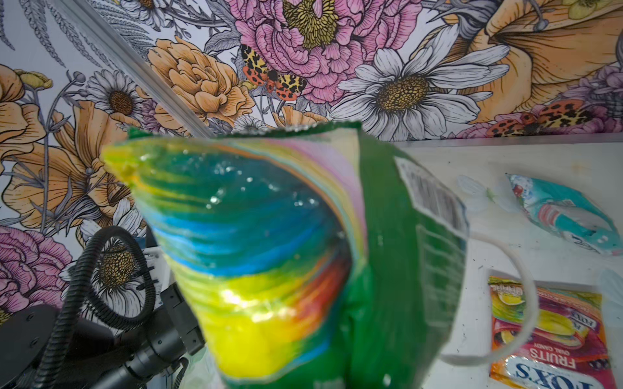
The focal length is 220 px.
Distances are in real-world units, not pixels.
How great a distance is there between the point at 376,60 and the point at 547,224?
38.2cm

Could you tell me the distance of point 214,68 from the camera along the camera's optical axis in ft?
1.757

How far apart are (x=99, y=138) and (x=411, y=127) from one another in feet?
2.489

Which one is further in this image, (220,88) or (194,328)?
(220,88)

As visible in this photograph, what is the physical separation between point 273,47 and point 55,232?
23.39 inches

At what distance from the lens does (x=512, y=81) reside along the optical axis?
39.0 cm

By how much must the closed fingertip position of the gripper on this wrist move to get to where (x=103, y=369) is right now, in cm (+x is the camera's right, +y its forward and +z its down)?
(-17.4, 9.3, 8.1)

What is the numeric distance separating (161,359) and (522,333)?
47.7 centimetres

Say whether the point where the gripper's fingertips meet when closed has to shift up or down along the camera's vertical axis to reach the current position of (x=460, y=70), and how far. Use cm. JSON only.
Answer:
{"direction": "up", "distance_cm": 28.1}

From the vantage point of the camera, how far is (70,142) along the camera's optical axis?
0.481 meters

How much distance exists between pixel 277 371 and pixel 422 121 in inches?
22.90

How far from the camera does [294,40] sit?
0.426 meters

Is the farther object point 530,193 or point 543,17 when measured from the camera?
point 530,193

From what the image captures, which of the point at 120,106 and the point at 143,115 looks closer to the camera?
the point at 120,106

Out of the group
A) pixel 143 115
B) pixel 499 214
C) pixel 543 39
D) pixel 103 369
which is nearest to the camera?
pixel 103 369

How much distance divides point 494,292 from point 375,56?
0.444 metres

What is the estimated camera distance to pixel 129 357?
0.683 ft

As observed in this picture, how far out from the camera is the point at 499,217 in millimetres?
422

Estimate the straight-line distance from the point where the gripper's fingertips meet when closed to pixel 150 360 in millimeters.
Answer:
210

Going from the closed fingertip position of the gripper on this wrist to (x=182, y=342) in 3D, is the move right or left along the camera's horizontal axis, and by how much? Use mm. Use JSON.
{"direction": "left", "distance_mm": 121}

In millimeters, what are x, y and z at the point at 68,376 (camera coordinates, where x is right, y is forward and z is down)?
(-176, 161, 118)

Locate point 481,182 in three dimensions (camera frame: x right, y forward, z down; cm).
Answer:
(37.0, 45.9, -4.7)

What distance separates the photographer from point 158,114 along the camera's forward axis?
0.642 metres

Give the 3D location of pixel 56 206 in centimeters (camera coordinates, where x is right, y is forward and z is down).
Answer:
(-53.6, 46.9, -0.1)

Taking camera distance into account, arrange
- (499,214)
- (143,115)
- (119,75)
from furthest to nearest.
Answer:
(143,115), (119,75), (499,214)

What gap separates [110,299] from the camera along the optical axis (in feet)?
1.865

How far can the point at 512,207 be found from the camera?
42.1cm
